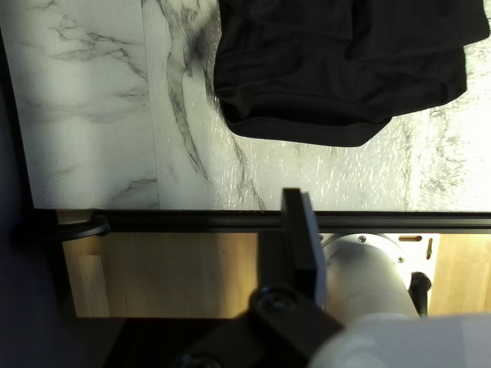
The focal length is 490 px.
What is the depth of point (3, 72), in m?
0.548
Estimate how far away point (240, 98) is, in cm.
49.2
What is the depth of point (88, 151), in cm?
57.6
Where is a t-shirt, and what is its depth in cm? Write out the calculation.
Position in the image: (351, 27)
Endpoints: (217, 51), (463, 51)
Span in pixels = 463 - 217 = 246 px
True span ≈ 24.8 cm
Distance = focal length * true span / span in pixels = 490 * 24.8 / 246 = 49.4 cm
